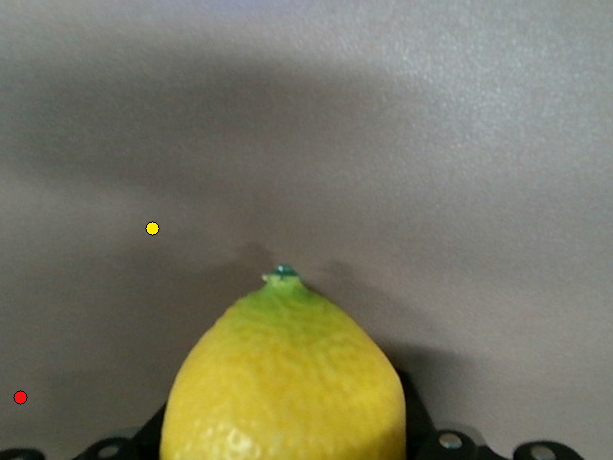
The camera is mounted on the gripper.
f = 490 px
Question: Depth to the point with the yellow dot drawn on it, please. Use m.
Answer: 0.135 m.

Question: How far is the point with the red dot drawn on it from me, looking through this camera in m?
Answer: 0.151 m.

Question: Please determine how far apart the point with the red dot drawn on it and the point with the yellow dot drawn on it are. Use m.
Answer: 0.069 m.

